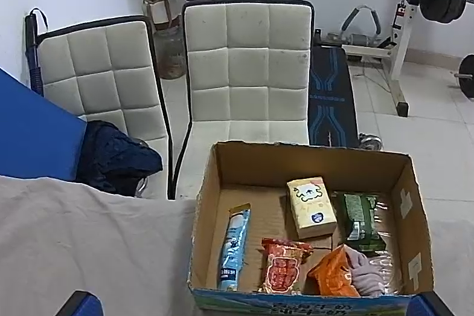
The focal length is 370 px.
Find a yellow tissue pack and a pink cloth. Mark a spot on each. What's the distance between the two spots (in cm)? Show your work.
Yellow tissue pack: pixel (311, 206), depth ~ 56.9 cm
Pink cloth: pixel (367, 277), depth ~ 49.5 cm
Offset across the image ~ 11.9 cm
Depth offset = 56.9 - 49.5 = 7.4 cm
Straight-line distance = sqrt(offset across the image**2 + depth offset**2) = sqrt(11.9**2 + 7.4**2) = 14.0 cm
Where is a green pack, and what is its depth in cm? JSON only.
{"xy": [361, 223], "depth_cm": 54.2}
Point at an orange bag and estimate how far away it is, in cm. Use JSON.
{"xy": [331, 272], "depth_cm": 49.1}
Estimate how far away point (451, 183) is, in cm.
155.2
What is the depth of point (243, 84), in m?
1.111
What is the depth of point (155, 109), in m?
1.073
